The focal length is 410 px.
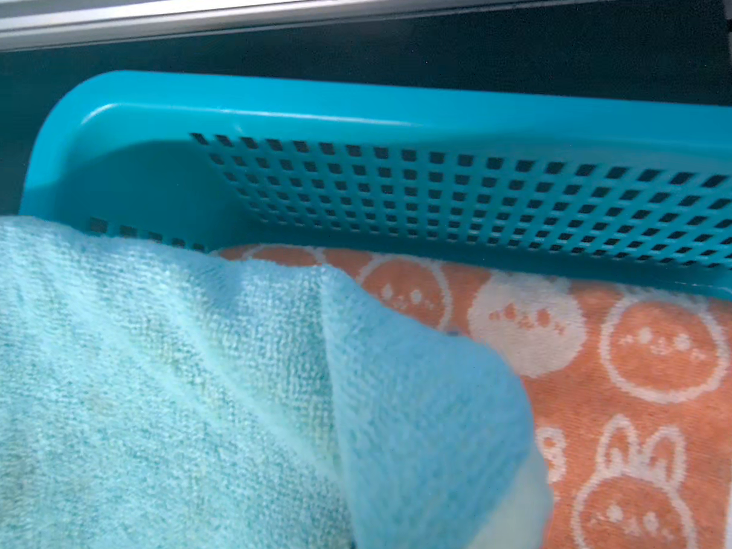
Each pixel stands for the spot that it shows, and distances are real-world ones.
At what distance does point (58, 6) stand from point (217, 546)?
253 millimetres

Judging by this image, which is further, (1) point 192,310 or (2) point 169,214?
(2) point 169,214

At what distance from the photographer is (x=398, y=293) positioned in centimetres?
19.3

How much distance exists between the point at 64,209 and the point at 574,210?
19.1 cm

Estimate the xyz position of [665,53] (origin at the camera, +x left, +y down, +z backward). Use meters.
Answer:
(-0.165, -0.114, -0.218)

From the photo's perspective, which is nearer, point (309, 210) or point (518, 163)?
point (518, 163)

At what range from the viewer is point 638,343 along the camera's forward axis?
169mm

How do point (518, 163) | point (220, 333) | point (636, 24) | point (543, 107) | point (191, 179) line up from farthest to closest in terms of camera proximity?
point (636, 24) → point (191, 179) → point (518, 163) → point (543, 107) → point (220, 333)

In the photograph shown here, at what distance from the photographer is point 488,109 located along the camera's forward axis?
0.126 meters

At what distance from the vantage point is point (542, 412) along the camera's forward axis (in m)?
0.178

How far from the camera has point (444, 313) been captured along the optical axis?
186 millimetres

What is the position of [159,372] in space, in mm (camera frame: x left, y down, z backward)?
(52, 23, -105)

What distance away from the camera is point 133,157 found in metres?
0.168

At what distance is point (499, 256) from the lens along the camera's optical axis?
206mm

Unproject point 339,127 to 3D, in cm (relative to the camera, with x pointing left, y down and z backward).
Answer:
(0.9, -4.6, -13.8)

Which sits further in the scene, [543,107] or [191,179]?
[191,179]

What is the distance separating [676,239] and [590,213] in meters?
0.046

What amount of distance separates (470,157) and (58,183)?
145 millimetres

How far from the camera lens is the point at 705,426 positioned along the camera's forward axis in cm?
16.5

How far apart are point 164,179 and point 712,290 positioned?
0.264 m

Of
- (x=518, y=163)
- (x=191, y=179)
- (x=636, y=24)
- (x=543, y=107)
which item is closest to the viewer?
(x=543, y=107)

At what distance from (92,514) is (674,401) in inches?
8.37

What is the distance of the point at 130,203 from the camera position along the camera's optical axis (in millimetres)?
176
